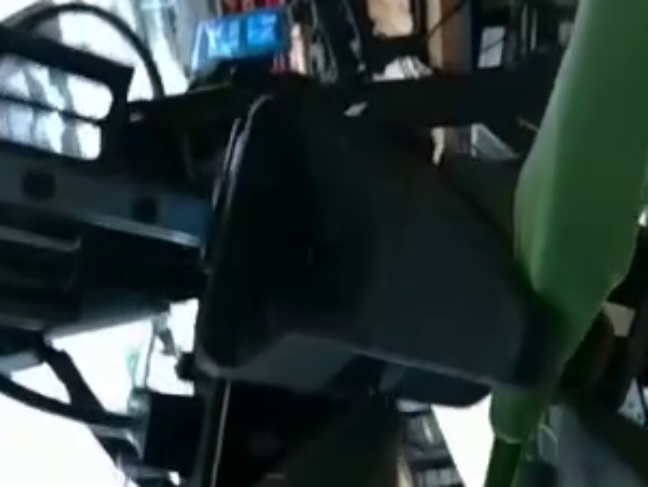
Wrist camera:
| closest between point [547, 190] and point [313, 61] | point [547, 190] |
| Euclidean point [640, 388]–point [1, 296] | 71.7 cm |
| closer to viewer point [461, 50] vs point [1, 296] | point [1, 296] |
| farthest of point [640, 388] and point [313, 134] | point [640, 388] |
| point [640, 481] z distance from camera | 6.9 cm |
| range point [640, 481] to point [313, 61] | 182.4 cm |
